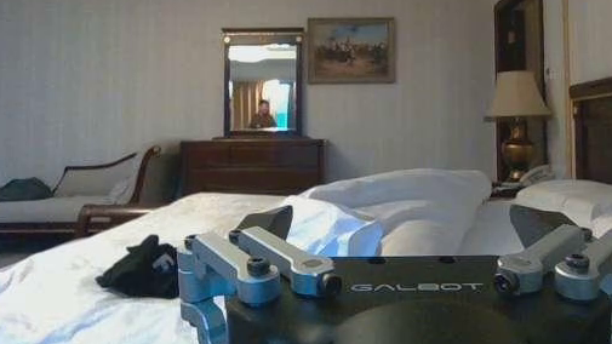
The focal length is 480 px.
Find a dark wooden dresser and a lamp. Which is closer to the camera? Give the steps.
Dark wooden dresser: at (251, 165), depth ~ 376.3 cm
Lamp: at (518, 99), depth ~ 293.1 cm
Depths: 293.1 < 376.3
Answer: lamp
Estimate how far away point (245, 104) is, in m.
4.23
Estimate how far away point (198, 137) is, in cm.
422.5
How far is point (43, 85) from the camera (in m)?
4.20
